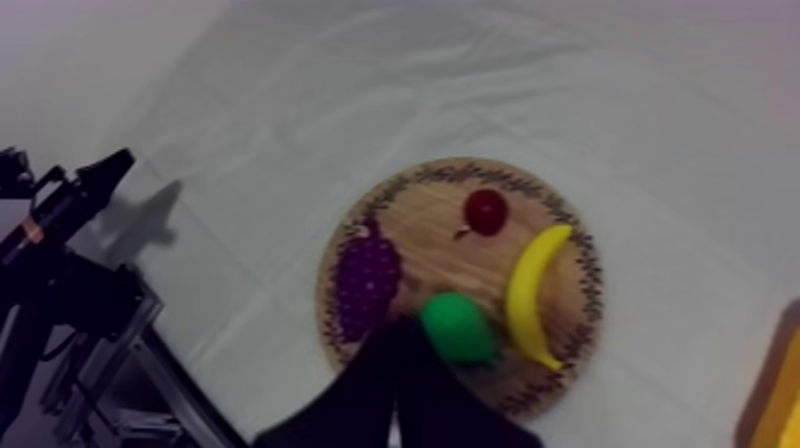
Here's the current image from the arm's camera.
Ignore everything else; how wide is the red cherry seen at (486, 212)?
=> 4.6 cm
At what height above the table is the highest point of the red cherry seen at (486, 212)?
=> 4.1 cm
